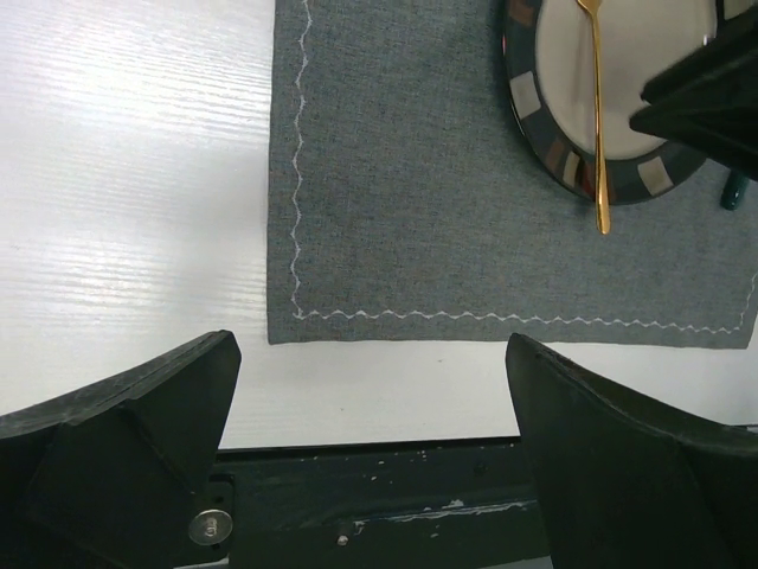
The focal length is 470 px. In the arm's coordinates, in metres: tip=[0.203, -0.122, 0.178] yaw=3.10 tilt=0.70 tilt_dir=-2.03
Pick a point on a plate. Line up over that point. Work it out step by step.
Plate: at (646, 34)
Spot straight below the gripper: (297, 251)
Offset right in the picture ≈ 0.258 m
Offset up in the picture ≈ 0.149 m
Picture right, in the arm's axes = (cos(yaw), sin(yaw)) = (cos(3.10), sin(3.10)) = (-0.999, 0.042)
Picture up, in the arm's axes = (-sin(yaw), cos(yaw)) = (-0.042, -0.999)
Move = offset right · picture right + offset up · picture up = 0.258 · (-0.999, 0.042) + 0.149 · (-0.042, -0.999) = (-0.264, -0.138) m
New position = tip + move = (0.203, -0.122) + (-0.264, -0.138) = (-0.061, -0.260) m
Distance to move = √((-0.264)² + (-0.138)²) = 0.298 m
Already lined up (within 0.02 m)? 0.298 ≥ 0.02, so no
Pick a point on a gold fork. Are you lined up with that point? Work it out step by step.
Gold fork: at (604, 206)
Spot straight below the gripper: (297, 251)
Offset right in the picture ≈ 0.222 m
Offset up in the picture ≈ 0.026 m
Picture right, in the arm's axes = (cos(yaw), sin(yaw)) = (cos(3.10), sin(3.10)) = (-0.999, 0.042)
Picture up, in the arm's axes = (-sin(yaw), cos(yaw)) = (-0.042, -0.999)
Move = offset right · picture right + offset up · picture up = 0.222 · (-0.999, 0.042) + 0.026 · (-0.042, -0.999) = (-0.223, -0.017) m
New position = tip + move = (0.203, -0.122) + (-0.223, -0.017) = (-0.020, -0.139) m
Distance to move = √((-0.223)² + (-0.017)²) = 0.224 m
Lined up (within 0.02 m)? 0.224 ≥ 0.02, so no
